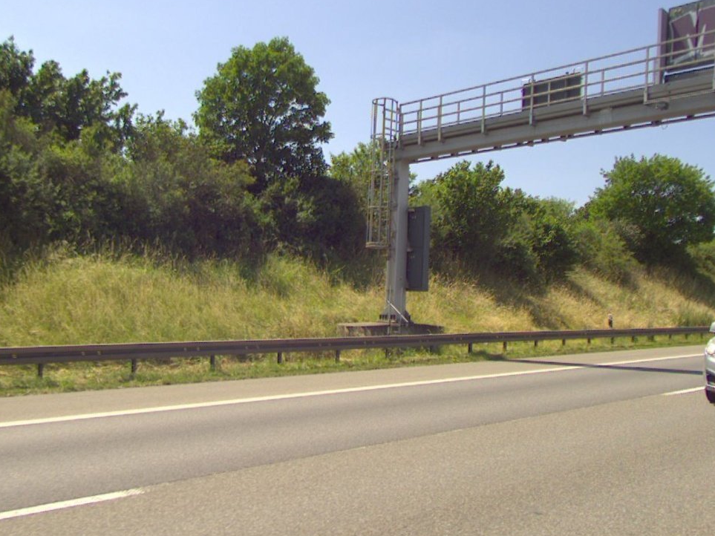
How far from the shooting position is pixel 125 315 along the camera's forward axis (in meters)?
18.9

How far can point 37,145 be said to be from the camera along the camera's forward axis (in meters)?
23.3

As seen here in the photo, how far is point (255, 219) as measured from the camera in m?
27.3

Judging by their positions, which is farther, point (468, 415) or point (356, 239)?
point (356, 239)

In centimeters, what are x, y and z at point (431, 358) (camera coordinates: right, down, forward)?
(192, 237, 2030)

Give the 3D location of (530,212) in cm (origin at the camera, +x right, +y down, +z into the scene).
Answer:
(920, -285, 4230)

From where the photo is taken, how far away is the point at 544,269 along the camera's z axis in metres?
41.3

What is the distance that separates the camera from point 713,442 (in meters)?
8.76

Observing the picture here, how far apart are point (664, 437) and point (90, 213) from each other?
1785 cm

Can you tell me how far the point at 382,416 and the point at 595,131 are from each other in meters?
13.9

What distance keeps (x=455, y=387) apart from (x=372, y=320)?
1023cm

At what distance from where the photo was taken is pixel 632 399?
12920 millimetres

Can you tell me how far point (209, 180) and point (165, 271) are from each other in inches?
187

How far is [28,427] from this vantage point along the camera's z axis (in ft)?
27.4

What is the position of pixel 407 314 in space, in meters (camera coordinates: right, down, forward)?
(1.56, 1.49, 24.79)

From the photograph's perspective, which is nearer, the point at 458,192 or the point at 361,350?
the point at 361,350

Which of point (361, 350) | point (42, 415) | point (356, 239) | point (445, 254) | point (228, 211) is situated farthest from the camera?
point (445, 254)

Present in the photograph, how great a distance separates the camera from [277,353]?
17.2 m

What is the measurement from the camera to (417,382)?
14.6 metres

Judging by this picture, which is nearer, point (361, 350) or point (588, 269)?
point (361, 350)

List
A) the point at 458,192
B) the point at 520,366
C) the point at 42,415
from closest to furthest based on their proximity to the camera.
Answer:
the point at 42,415, the point at 520,366, the point at 458,192

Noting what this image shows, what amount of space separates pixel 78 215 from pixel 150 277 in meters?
3.00

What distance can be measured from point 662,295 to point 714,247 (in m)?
21.2
